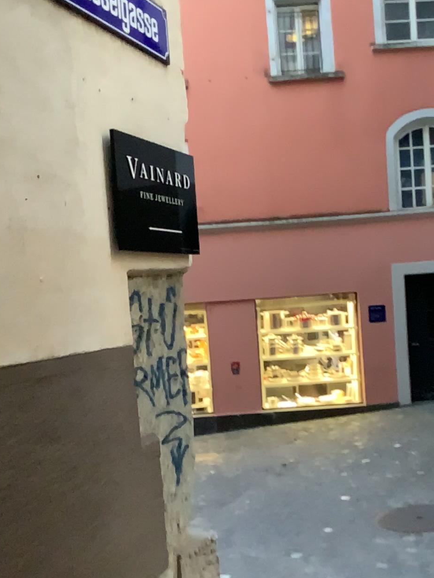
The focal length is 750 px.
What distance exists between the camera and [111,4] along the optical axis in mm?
2597

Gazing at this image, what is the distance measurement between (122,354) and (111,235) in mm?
401

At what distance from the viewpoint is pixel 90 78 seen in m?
2.47

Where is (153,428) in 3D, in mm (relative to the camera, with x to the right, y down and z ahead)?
(-232, 511, 2719)

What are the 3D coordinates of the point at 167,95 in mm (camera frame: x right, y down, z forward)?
(-191, -750, 2959)

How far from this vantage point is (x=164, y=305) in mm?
2876

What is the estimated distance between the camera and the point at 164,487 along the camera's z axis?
2.69 metres

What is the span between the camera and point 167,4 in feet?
9.99

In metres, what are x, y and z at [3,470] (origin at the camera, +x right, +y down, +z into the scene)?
(-0.55, 0.47, 1.92)

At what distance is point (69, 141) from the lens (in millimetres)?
2348

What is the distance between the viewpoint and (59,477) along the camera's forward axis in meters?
2.14

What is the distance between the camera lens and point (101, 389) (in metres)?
2.41

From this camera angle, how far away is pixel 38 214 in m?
2.17
